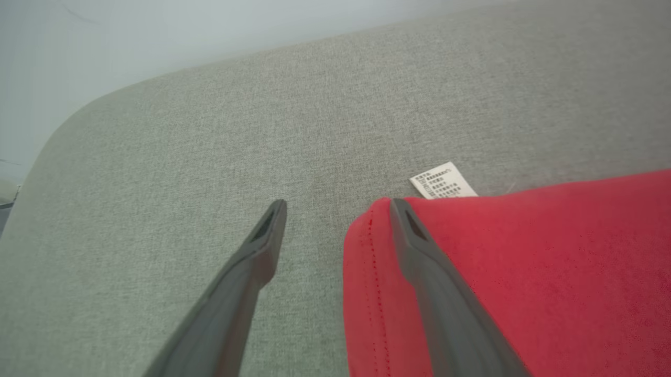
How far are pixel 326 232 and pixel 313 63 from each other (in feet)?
0.479

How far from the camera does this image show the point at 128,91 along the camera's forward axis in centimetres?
24.6

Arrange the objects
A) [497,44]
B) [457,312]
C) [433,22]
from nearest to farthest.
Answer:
1. [457,312]
2. [497,44]
3. [433,22]

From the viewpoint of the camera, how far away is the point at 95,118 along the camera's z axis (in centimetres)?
23.9

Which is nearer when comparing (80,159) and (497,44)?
(497,44)

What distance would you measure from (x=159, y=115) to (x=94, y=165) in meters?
0.068

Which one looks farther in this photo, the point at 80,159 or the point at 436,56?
the point at 80,159

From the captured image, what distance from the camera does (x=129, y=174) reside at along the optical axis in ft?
0.621

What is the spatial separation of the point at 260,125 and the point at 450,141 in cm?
12.6

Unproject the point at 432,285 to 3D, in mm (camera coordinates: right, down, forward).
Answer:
(28, 25, 73)

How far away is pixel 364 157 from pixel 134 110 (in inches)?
8.85

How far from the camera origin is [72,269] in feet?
0.537

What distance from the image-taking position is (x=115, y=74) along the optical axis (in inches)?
14.36

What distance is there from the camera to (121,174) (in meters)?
0.191

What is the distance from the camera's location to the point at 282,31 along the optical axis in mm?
344

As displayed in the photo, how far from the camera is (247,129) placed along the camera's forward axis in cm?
18.1

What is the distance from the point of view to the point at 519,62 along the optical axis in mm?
168

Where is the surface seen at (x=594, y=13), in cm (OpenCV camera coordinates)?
(20.4, -14.8, 18.4)

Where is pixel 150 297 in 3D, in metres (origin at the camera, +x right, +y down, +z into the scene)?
(-0.106, 0.056, 0.142)

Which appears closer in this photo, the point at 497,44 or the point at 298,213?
the point at 298,213

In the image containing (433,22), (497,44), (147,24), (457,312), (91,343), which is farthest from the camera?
(147,24)

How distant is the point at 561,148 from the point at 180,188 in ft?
0.757

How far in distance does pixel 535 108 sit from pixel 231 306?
0.614ft
